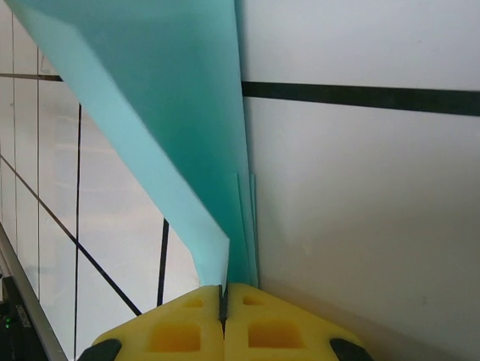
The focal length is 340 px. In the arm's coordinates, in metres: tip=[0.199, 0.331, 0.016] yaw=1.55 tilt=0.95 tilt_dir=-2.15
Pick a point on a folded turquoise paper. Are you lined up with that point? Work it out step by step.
Folded turquoise paper: pixel (149, 92)
Where the gripper would land, going straight down: (243, 297)
Gap right in the picture ~ -0.011 m
Gap up in the picture ~ 0.059 m
Picture right, in the arm's axes = (cos(yaw), sin(yaw)) = (cos(1.55), sin(1.55)) = (0.021, 1.000)
Picture up, in the arm's axes = (-sin(yaw), cos(yaw)) = (-1.000, 0.021)
Move = gap right * picture right + gap up * picture up = -0.011 * (0.021, 1.000) + 0.059 * (-1.000, 0.021) = (-0.059, -0.010) m
Goal = tip + move = (0.199, 0.331) + (-0.059, -0.010) = (0.140, 0.321) m
Distance to move = sqrt((-0.059)**2 + (-0.010)**2) = 0.060 m
Lined up (within 0.02 m)? 0.060 >= 0.02, so no
